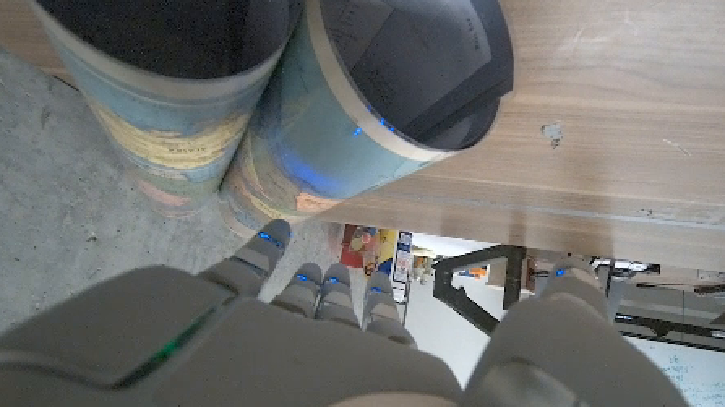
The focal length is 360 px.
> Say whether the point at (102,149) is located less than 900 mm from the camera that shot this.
Yes.
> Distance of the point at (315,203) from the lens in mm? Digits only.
270
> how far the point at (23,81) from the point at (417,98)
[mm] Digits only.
385
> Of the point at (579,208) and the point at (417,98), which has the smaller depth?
point at (417,98)
